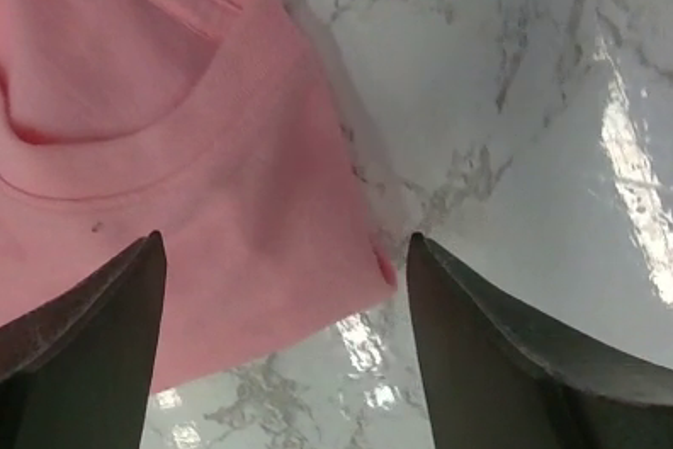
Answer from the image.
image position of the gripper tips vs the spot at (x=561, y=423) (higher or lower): Higher.
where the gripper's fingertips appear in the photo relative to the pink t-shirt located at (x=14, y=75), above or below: Below.
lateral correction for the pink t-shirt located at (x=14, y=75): Left.
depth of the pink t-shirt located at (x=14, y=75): 18.4 centimeters.
